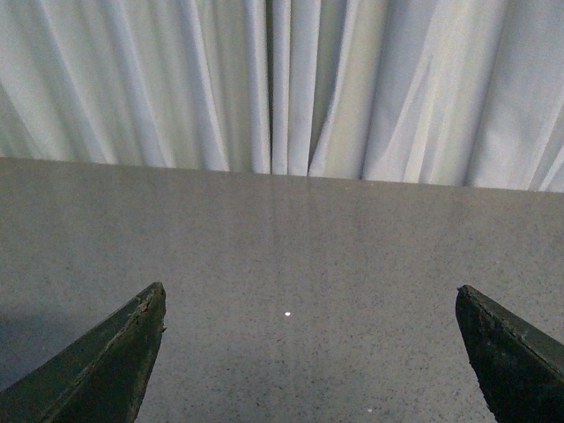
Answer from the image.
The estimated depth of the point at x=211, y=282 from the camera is 44.5cm.
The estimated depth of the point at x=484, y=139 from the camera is 58.2cm.
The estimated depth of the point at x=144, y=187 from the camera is 67.6cm.
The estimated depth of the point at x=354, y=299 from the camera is 41.2cm.
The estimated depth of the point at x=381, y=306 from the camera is 40.1cm.
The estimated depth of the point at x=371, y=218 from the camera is 55.8cm.
